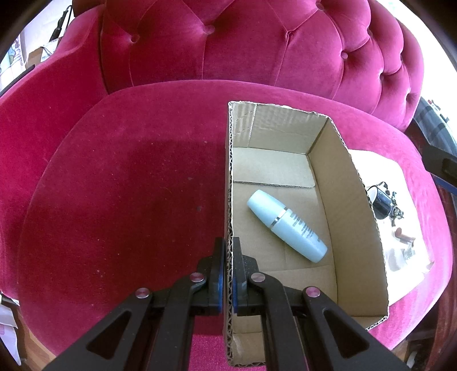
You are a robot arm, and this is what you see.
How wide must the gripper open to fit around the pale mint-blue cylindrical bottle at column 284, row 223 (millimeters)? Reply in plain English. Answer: It measures about 24 millimetres.
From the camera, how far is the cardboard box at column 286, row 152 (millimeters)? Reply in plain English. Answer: It's 207 millimetres away.
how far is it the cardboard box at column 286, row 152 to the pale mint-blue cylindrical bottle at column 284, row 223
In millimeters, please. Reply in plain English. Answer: Estimated: 107 millimetres.
